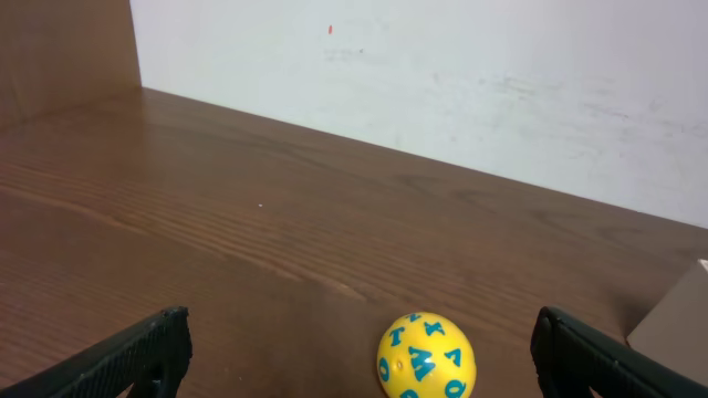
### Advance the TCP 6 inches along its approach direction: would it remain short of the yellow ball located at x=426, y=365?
no

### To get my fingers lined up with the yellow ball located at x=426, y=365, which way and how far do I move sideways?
right by 0.042 metres

